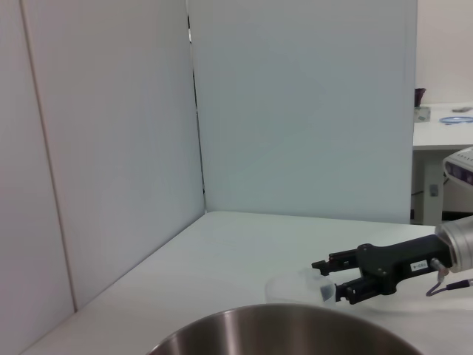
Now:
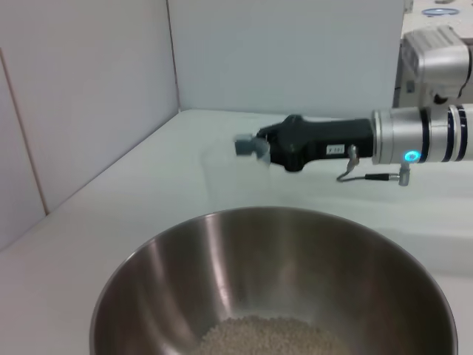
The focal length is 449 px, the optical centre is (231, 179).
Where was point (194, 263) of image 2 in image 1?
out of view
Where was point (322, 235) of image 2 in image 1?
[340, 335]
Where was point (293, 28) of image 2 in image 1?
[312, 138]
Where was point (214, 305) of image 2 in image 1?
out of view
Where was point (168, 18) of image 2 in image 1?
[199, 130]
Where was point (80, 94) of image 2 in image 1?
[117, 197]
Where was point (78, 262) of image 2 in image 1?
out of view
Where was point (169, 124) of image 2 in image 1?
[196, 224]
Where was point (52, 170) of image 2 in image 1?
[85, 267]
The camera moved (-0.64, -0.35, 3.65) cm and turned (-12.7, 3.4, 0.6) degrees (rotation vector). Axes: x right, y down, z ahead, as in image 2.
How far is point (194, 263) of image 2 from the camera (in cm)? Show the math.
Same point in image 1: out of view, so can't triangulate
Depth: about 37.7 cm
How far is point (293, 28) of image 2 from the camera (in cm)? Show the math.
Same point in image 1: (312, 138)
Lens distortion: small
Without the rotation = (312, 138) rotated by (12.7, -3.4, -0.6) degrees = (287, 34)
Shift in x = 287 - 293 = -6 px, too small to triangulate
Depth: about 76.7 cm
